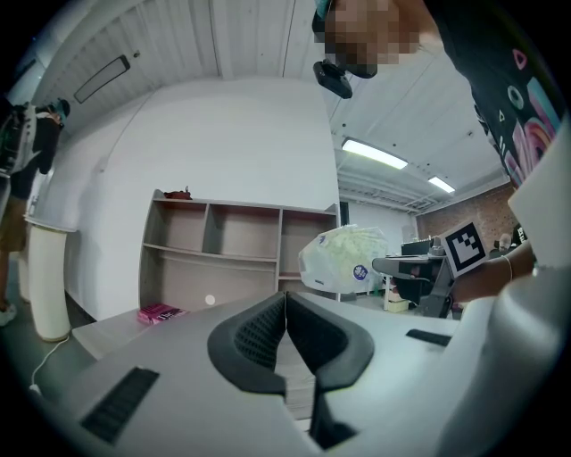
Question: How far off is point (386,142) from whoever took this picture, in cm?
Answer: In camera coordinates, point (386,142) has a depth of 194.4 centimeters.

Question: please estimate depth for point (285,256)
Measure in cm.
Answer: The z-distance from the camera to point (285,256) is 67.7 centimeters.

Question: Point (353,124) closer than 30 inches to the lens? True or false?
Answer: False.

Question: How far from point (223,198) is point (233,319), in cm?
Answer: The real-world distance between point (233,319) and point (223,198) is approximately 75.7 centimeters.

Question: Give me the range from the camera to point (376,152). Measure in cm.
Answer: The z-distance from the camera to point (376,152) is 169.5 centimeters.

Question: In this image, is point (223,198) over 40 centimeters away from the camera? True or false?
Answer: True.

